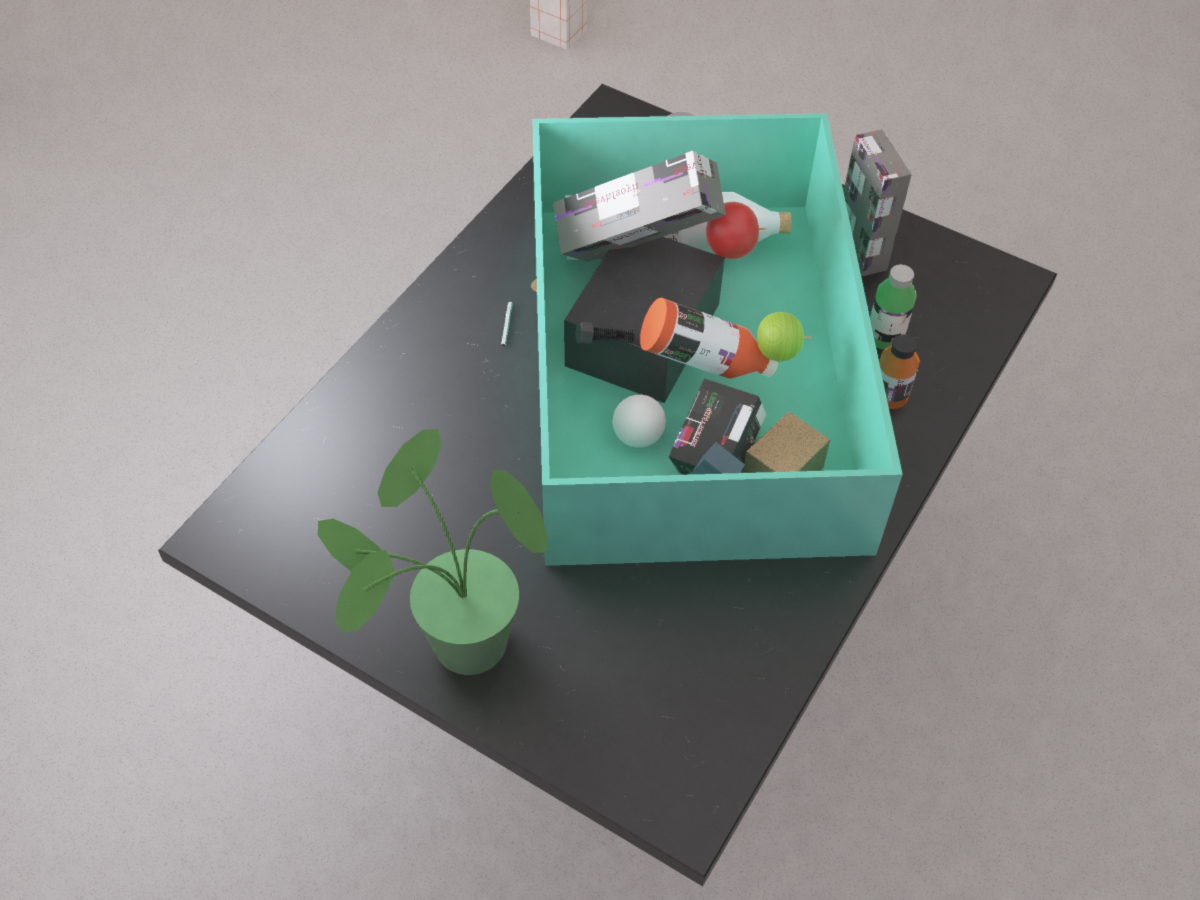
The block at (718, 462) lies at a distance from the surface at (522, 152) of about 5 ft.
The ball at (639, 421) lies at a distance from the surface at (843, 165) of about 5 ft.
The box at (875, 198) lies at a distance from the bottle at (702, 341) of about 1 ft.
